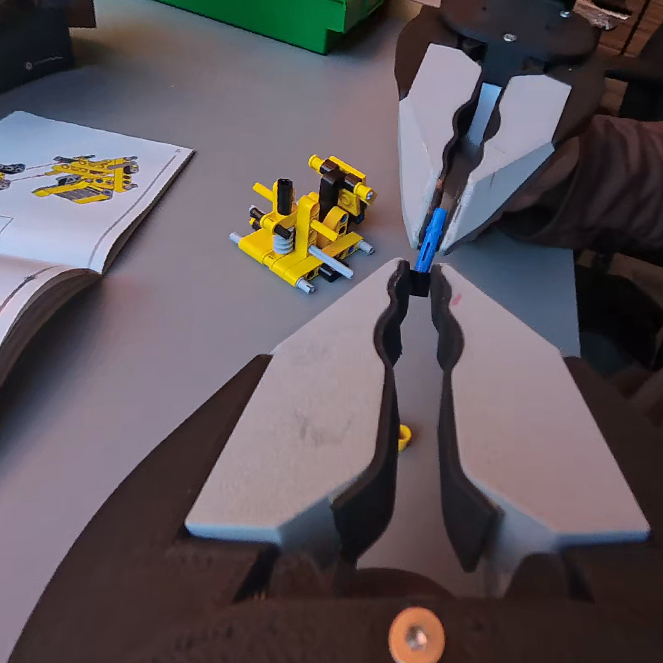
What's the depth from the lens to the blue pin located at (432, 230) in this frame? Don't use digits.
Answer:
One hundred fifty millimetres.
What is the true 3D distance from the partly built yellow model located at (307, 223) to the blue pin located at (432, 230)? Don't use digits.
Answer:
Ninety-nine millimetres.
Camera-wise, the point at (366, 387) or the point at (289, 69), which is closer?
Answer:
The point at (366, 387).
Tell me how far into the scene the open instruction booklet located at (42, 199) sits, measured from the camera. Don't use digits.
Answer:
Two hundred sixty-four millimetres.
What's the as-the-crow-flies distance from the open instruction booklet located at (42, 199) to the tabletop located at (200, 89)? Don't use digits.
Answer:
One hundred sixty-seven millimetres.
